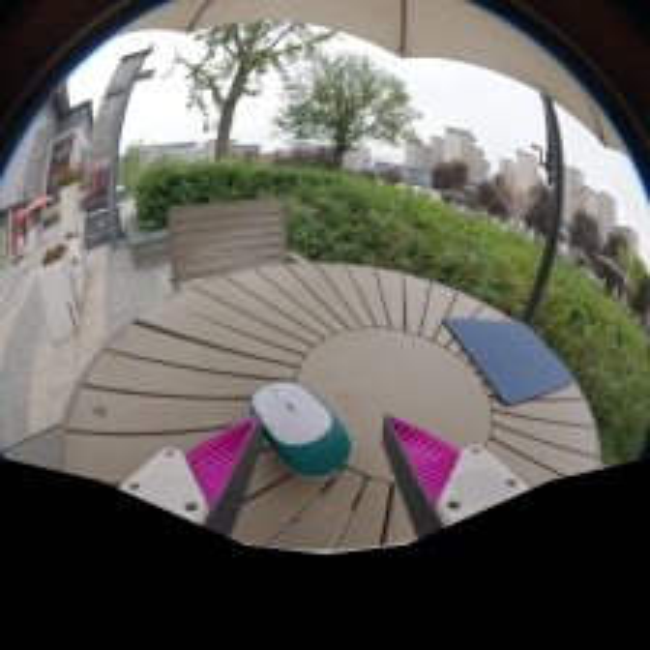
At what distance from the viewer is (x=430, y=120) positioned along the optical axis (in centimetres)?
399.2

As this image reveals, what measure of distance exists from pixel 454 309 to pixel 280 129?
19.155ft

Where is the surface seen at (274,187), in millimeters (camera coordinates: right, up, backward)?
(-723, 1938, -3175)

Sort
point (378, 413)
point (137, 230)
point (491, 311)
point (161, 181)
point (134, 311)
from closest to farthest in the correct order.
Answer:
point (378, 413)
point (491, 311)
point (134, 311)
point (161, 181)
point (137, 230)

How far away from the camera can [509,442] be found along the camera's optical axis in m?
0.20

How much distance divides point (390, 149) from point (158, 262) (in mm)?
5492

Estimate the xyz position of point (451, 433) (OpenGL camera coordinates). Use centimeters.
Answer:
(12.7, -11.1, -21.7)

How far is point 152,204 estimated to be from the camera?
2.18 metres

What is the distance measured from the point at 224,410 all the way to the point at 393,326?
26.8cm

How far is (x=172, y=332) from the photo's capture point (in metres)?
0.30

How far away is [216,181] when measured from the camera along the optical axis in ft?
8.47

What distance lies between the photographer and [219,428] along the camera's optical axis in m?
0.20

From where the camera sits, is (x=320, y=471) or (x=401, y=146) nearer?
(x=320, y=471)

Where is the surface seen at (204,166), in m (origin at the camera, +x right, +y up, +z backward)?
(-1.469, 1.913, -2.381)

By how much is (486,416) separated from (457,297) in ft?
1.15

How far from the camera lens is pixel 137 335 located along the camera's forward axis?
0.29 metres

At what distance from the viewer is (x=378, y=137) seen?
4.69 meters

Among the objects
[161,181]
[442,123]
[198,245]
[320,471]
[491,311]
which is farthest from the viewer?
[442,123]

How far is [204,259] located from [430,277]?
1438mm

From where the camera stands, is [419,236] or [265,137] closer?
[419,236]

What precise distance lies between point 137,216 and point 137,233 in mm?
258

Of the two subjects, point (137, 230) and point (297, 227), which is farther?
point (137, 230)

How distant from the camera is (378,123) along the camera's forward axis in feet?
14.59
